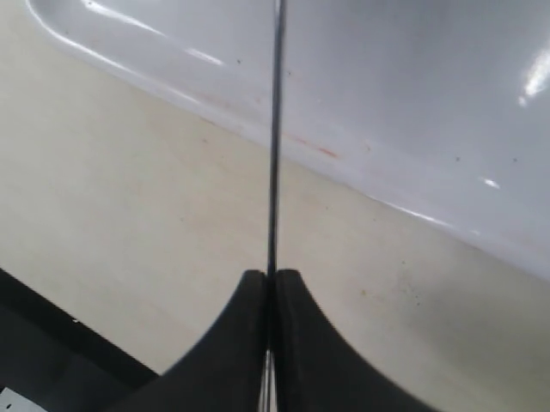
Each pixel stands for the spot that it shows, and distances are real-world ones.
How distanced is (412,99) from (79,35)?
0.415 feet

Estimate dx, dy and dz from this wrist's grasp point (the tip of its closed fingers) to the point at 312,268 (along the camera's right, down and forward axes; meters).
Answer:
(0.016, 0.001, 0.054)

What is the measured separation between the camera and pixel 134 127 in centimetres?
17.9

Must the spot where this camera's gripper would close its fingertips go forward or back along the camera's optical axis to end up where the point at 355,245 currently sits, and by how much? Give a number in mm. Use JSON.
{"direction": "forward", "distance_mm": 44}

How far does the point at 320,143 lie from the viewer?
0.488 ft

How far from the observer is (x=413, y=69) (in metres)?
0.134

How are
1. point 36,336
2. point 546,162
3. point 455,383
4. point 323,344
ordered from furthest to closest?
point 36,336, point 455,383, point 546,162, point 323,344

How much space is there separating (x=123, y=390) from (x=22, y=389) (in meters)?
0.110

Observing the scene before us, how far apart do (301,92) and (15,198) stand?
0.163m

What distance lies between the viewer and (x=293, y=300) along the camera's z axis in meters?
0.096

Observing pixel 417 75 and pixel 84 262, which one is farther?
pixel 84 262

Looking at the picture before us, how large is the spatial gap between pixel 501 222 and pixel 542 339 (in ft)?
0.158

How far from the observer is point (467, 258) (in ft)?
0.494

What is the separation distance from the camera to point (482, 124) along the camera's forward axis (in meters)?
0.133

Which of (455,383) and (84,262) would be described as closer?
(455,383)

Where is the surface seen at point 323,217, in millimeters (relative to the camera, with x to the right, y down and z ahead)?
(19, 11, 164)

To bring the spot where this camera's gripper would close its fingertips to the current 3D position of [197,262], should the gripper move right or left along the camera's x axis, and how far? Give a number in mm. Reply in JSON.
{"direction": "left", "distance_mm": 34}

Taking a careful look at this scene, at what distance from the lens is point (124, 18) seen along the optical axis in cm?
16.2

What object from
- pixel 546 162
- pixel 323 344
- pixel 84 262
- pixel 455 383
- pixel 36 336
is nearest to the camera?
pixel 323 344

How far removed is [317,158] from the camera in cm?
14.9

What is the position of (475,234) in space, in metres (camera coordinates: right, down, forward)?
(0.068, 0.016, 0.143)

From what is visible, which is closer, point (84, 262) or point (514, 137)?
point (514, 137)

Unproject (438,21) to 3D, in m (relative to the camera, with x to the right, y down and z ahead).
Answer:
(0.049, -0.050, 0.127)

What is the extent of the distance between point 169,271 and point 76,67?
3.88 inches

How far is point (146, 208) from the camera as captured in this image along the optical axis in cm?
19.2

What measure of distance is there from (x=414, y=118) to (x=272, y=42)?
54mm

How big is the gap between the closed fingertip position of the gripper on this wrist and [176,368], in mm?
52
